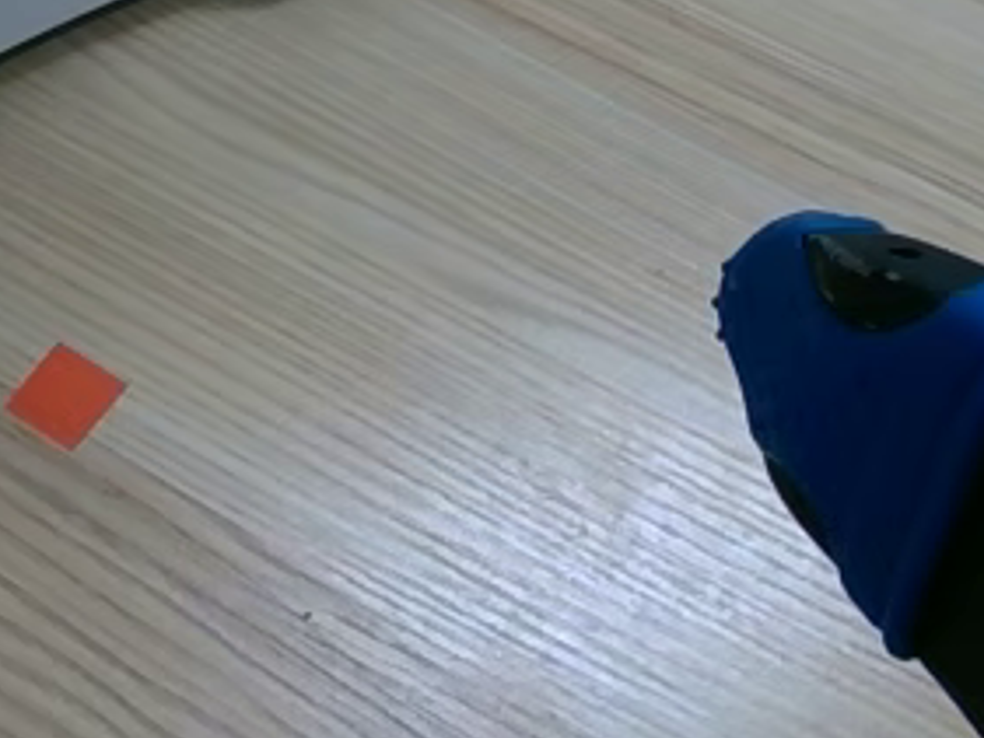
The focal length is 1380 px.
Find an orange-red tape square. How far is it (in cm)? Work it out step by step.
Position in the image: (71, 396)
Edges: (40, 433), (90, 357)
Span in pixels = √((90 - 40)² + (433 - 357)²) = 91 px
Real span ≈ 2.0 cm
Depth = focal length · real span / span in pixels = 1380 · 2.0 / 91 = 30.3 cm
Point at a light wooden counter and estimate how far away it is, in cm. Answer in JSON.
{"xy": [558, 620], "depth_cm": 28.9}
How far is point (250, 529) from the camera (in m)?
0.29
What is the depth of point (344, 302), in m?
0.32
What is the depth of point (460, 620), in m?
0.29
